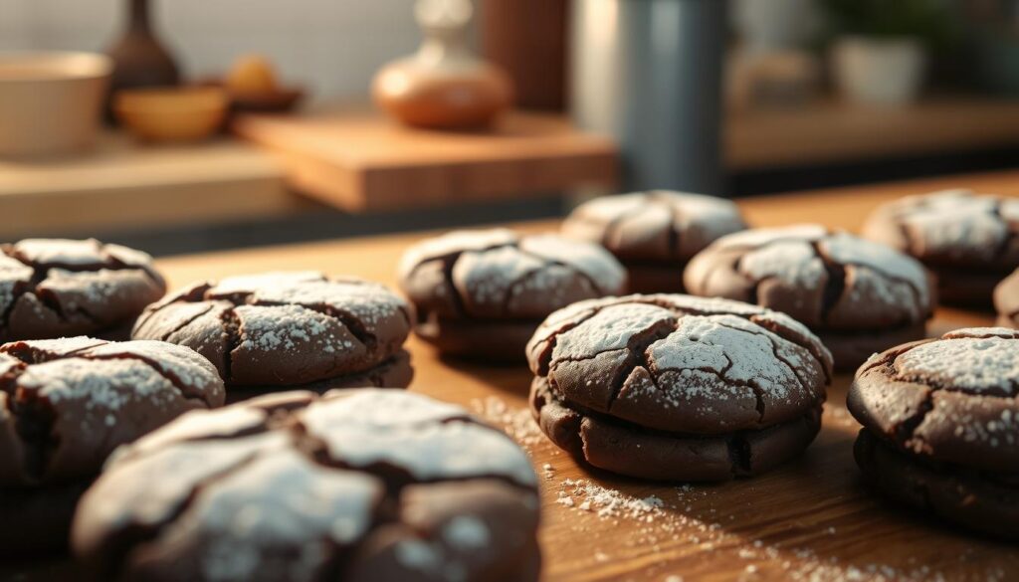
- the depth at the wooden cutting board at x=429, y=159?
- 1.25 m
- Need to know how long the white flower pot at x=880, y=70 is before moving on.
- 0.10 m
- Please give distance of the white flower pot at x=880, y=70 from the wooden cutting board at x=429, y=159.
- 0.72 m
